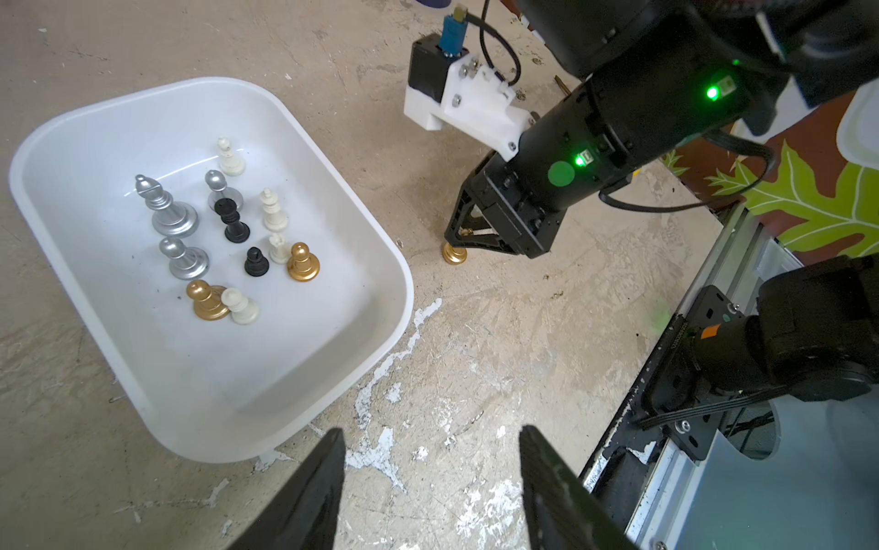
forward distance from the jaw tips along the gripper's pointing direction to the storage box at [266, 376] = 4.3in
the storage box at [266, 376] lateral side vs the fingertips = left
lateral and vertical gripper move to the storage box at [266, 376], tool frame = left by 5.0in and down by 3.2in
